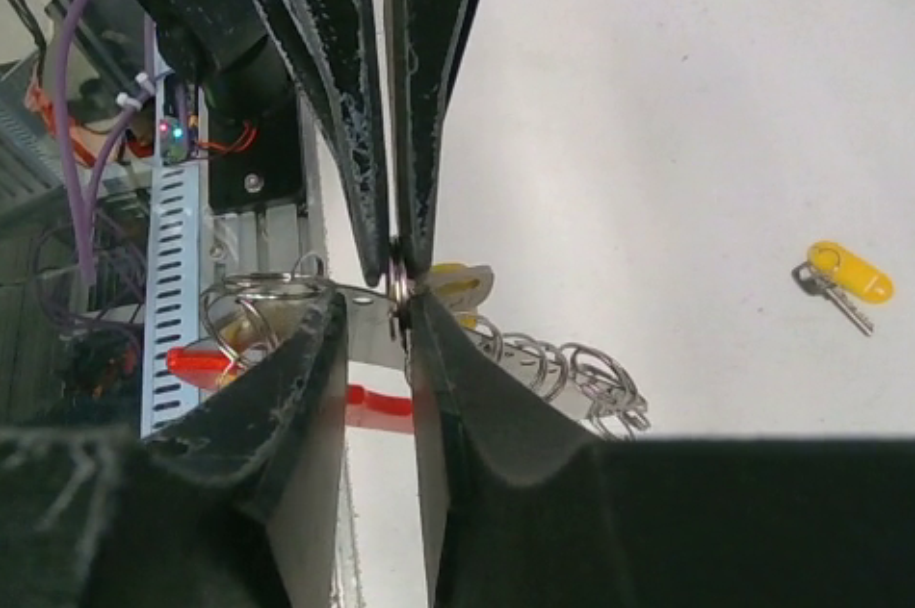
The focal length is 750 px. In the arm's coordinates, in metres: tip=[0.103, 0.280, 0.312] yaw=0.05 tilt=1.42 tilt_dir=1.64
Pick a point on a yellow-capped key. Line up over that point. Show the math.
Yellow-capped key: pixel (848, 270)
Going straight down, the gripper lands at: (385, 320)
Offset right in the picture ≈ 0.227 m
Offset up in the picture ≈ 0.134 m
Picture right, in the arm's axes = (cos(yaw), sin(yaw)) = (cos(0.05), sin(0.05)) = (0.999, 0.050)
Picture up, in the arm's axes = (-sin(yaw), cos(yaw)) = (-0.050, 0.999)
Move = offset right * picture right + offset up * picture up = 0.227 * (0.999, 0.050) + 0.134 * (-0.050, 0.999) = (0.220, 0.145) m
New position = tip + move = (0.103, 0.280) + (0.220, 0.145) = (0.323, 0.425) m
Length of the move = sqrt(0.220^2 + 0.145^2) = 0.263 m
Lined up to begin with (within 0.02 m)? 0.263 >= 0.02, so no
